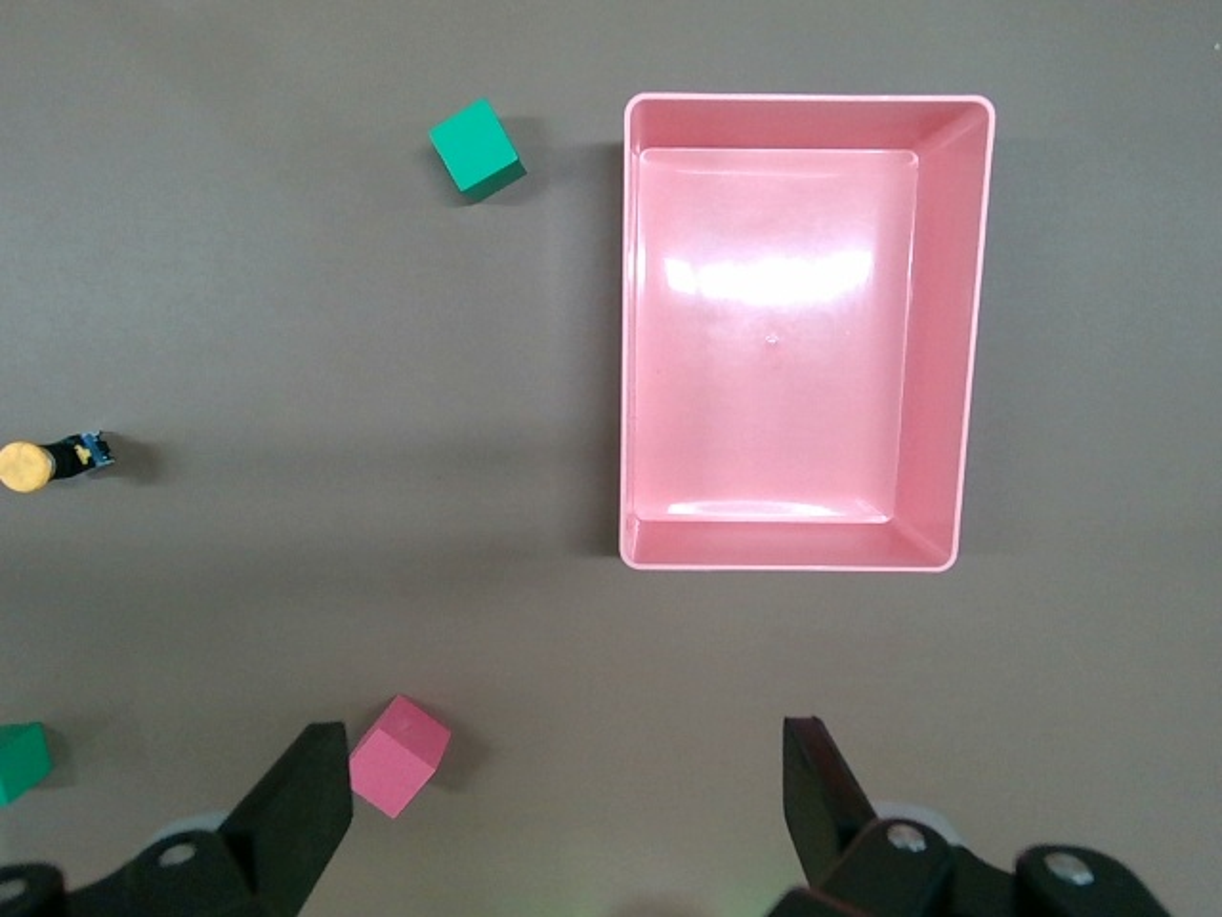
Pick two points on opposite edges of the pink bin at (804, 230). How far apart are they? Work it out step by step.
Real size ≈ 32.5 cm
Edge pixels: (804, 567), (809, 96)
Size in the image = √((809 − 804)² + (567 − 96)²) = 471 px
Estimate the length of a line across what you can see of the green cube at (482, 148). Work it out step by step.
Real size ≈ 5.0 cm
Edge pixels: (447, 168), (507, 135)
Size in the image = √((507 − 447)² + (168 − 135)²) = 68 px
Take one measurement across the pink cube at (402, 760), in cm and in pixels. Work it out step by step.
Real size ≈ 6.1 cm
Edge pixels: (367, 734), (427, 779)
Size in the image = √((427 − 367)² + (779 − 734)²) = 75 px
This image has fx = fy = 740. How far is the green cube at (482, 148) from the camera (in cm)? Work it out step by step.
Distance from the camera = focal length × real size ÷ size in the image = 740 × 5.0 ÷ 68 = 54.4 cm
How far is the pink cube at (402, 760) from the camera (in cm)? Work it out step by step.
Distance from the camera = focal length × real size ÷ size in the image = 740 × 6.1 ÷ 75 = 60.2 cm
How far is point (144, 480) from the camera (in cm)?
63.0
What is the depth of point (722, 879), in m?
0.69
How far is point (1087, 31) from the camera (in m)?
0.55
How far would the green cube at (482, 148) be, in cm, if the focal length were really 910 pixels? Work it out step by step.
Distance from the camera = focal length × real size ÷ size in the image = 910 × 5.0 ÷ 68 = 66.9 cm
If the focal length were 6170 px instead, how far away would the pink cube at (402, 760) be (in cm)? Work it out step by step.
Distance from the camera = focal length × real size ÷ size in the image = 6170 × 6.1 ÷ 75 = 501.8 cm
